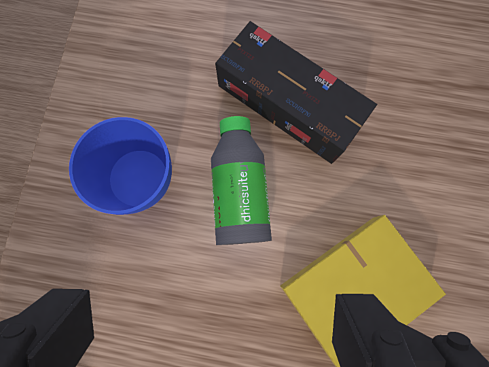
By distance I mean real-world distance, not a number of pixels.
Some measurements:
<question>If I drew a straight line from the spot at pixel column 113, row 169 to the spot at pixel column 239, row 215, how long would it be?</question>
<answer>Approximately 0.15 m.</answer>
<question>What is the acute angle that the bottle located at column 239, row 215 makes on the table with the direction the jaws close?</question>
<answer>Approximately 85°.</answer>
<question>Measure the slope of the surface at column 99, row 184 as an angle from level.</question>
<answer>Approximately 75°.</answer>
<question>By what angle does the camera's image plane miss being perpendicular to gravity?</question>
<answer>Approximately 11°.</answer>
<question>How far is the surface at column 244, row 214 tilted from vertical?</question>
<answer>Approximately 86°.</answer>
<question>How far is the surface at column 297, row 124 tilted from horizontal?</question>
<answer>Approximately 90°.</answer>
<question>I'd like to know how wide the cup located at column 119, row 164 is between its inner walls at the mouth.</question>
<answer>Approximately 0.08 m.</answer>
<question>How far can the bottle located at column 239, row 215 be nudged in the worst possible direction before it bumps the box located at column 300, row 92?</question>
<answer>Approximately 0.02 m.</answer>
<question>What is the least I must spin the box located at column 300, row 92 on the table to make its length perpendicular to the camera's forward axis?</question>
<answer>Approximately 36°.</answer>
